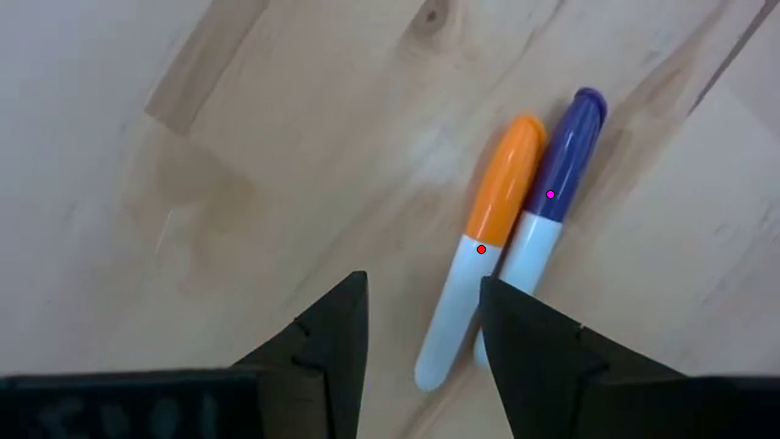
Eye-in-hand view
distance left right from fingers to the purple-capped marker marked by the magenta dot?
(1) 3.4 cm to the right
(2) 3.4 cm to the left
(1) 3.4 cm to the right
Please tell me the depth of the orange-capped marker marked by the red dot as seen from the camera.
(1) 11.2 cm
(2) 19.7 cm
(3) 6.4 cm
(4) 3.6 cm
(1) 11.2 cm
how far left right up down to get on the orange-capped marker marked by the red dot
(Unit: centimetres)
1.5 cm to the right and 1.0 cm up.
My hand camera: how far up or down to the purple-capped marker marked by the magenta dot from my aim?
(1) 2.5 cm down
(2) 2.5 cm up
(2) 2.5 cm up
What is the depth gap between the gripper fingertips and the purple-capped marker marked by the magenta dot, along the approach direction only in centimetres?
1.0 cm.
